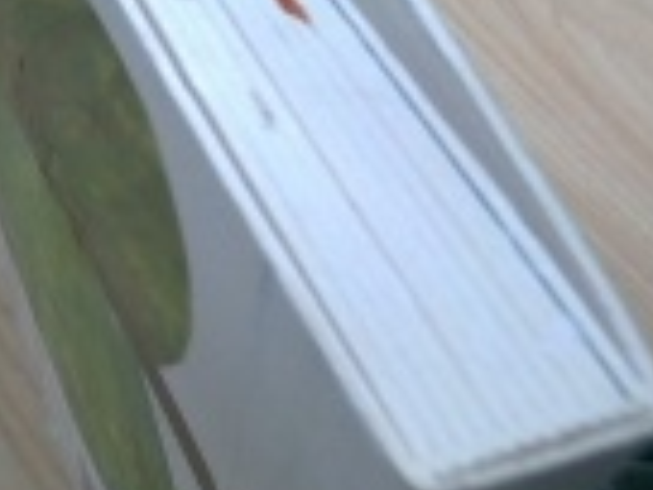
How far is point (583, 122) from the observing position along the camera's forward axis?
262mm

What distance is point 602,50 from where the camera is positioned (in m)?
0.279

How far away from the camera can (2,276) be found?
20.4cm

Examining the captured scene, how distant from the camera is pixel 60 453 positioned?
0.603ft

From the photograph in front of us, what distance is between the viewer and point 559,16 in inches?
11.20

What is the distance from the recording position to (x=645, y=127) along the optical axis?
0.265 metres
